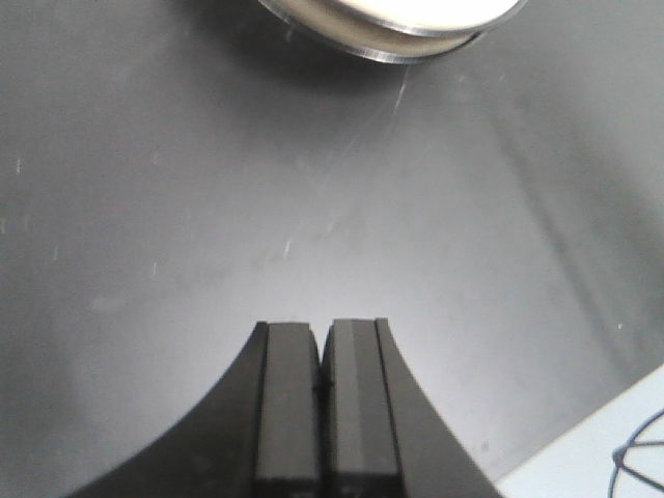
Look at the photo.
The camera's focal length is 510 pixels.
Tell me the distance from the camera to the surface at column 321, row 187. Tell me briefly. Its depth is about 324 millimetres.
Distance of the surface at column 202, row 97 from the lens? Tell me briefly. I'd estimate 315 millimetres.
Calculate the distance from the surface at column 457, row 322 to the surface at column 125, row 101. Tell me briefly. Around 240 millimetres, point to point.
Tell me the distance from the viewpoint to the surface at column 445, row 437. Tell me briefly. Maybe 78 millimetres.
